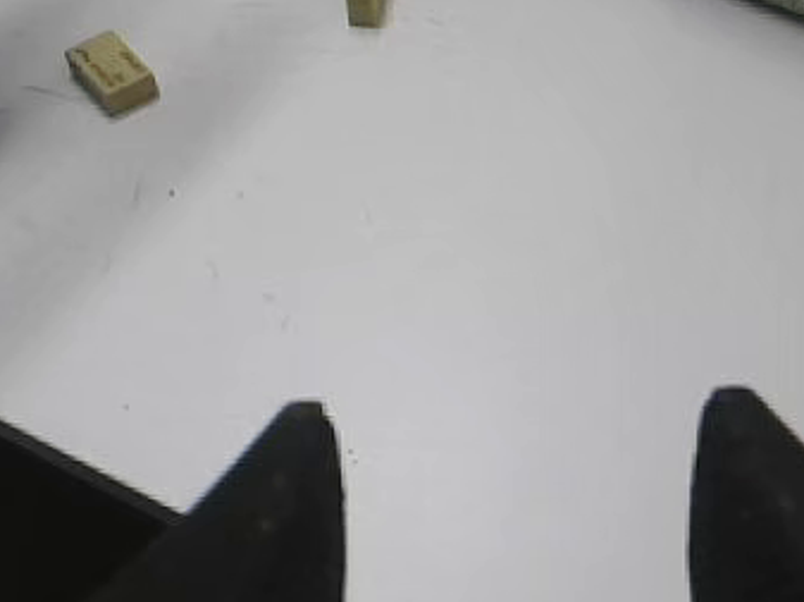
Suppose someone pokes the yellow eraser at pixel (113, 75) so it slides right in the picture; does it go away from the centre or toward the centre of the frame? Toward the centre
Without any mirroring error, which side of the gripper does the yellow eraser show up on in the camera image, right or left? Left
